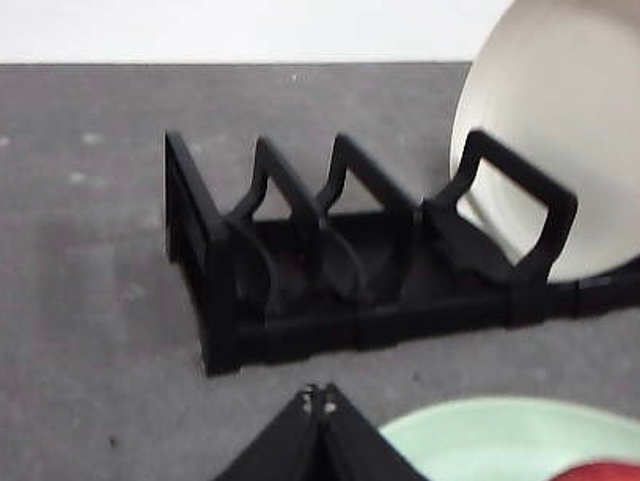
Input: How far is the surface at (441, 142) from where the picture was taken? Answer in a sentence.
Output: Seen from the camera, the surface at (441, 142) lies at a depth of 64.0 centimetres.
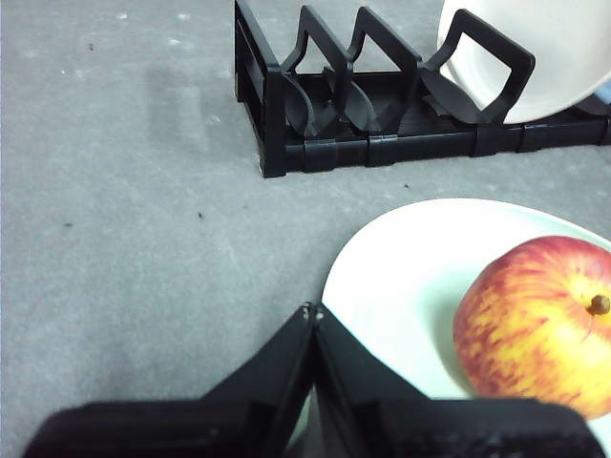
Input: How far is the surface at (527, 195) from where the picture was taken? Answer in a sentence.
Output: Seen from the camera, the surface at (527, 195) lies at a depth of 32.3 centimetres.
